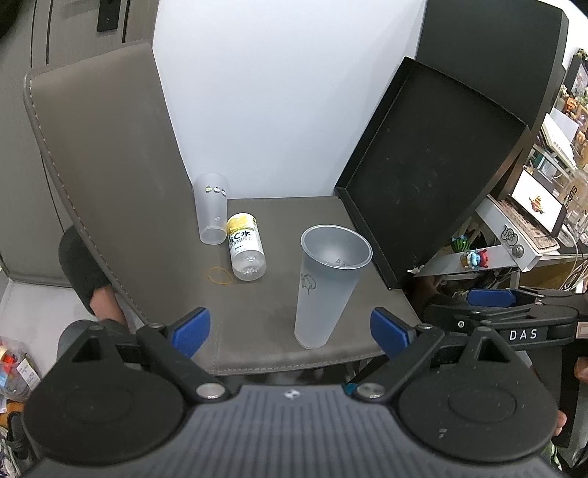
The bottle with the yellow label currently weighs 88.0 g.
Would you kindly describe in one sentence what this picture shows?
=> A gripper with blue pads reaches towards a grey surface holding a few upright containers, with raised panels on both sides and another black gripper arm at the right.
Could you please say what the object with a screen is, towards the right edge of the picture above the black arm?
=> It is an open laptop.
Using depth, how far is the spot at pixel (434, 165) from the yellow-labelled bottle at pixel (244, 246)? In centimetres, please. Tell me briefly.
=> About 40 centimetres.
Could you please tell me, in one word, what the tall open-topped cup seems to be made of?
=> Plastic
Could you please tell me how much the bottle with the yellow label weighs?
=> 88.0 g
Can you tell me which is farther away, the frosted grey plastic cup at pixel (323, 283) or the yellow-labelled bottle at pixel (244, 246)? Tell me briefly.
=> The yellow-labelled bottle is further.
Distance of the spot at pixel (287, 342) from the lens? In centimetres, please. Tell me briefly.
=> I'd estimate 42 centimetres.
